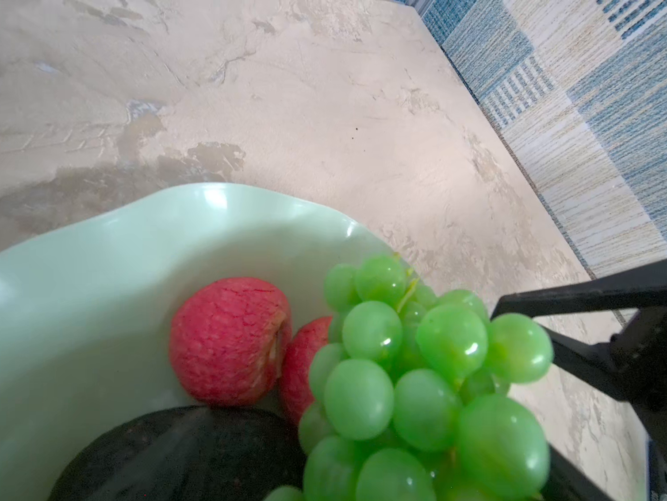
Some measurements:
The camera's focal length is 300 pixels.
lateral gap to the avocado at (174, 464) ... 2 in left.
